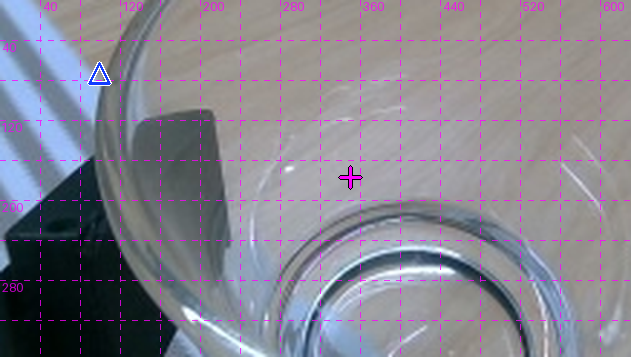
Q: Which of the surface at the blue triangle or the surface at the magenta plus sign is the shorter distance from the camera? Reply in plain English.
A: The surface at the magenta plus sign is nearer the lens.
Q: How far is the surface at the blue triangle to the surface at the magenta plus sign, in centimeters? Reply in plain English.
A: That's roughly 21.9 centimeters.
